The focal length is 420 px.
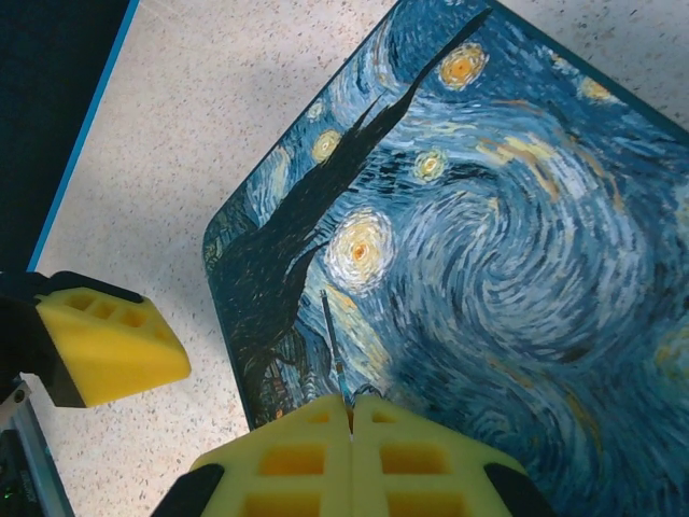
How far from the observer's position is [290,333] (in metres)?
0.126

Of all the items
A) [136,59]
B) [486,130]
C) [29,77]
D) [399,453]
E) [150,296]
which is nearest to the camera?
[399,453]

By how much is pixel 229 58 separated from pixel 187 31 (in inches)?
4.41

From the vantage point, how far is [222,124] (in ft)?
1.084

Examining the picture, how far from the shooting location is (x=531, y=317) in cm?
8.4

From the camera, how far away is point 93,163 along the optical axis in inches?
19.78

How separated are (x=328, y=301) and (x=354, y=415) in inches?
1.70

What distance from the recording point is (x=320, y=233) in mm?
127

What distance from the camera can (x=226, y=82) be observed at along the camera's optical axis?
0.342 metres

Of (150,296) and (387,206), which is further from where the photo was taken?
(150,296)

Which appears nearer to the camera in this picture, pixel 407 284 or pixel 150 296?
pixel 407 284

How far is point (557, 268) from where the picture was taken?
0.273ft

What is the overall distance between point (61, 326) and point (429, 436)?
0.162 metres

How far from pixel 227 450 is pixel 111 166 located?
48.0 cm

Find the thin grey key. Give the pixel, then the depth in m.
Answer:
(333,345), 0.115 m

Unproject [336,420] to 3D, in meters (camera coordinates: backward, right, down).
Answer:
(-0.079, -0.002, 0.030)

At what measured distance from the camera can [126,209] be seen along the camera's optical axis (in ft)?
1.342

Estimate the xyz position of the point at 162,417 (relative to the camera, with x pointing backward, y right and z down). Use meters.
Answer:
(-0.289, -0.127, 0.107)
